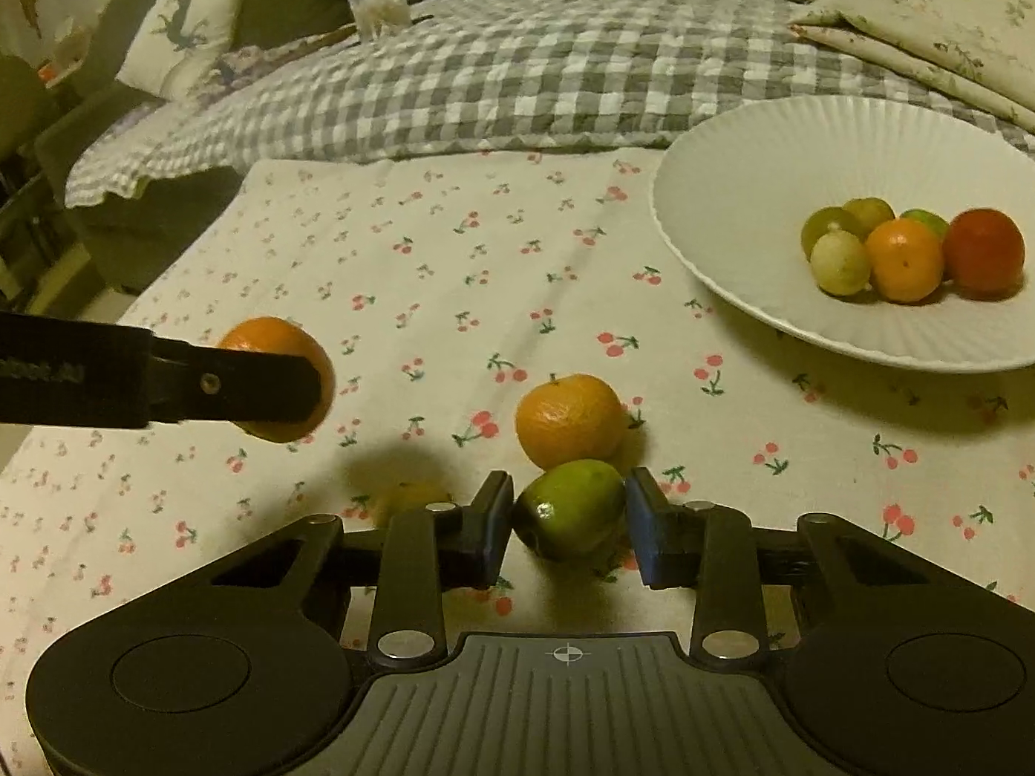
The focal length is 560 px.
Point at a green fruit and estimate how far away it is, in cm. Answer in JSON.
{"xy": [566, 511], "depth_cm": 13.0}
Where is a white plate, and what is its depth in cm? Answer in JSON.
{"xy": [736, 189], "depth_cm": 25.4}
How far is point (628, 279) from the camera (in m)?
0.256
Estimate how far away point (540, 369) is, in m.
0.227
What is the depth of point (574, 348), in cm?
23.1
